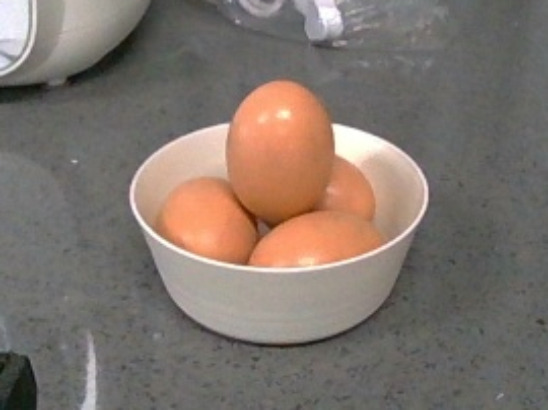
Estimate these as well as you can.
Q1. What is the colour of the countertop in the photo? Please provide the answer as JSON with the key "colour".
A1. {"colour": "grey"}

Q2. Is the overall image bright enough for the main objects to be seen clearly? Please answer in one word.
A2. Yes

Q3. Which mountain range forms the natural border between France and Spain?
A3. The Pyrenees

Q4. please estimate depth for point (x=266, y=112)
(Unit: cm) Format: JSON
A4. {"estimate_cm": 30.8}

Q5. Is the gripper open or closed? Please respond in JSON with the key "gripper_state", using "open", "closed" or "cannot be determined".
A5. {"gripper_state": "cannot be determined"}

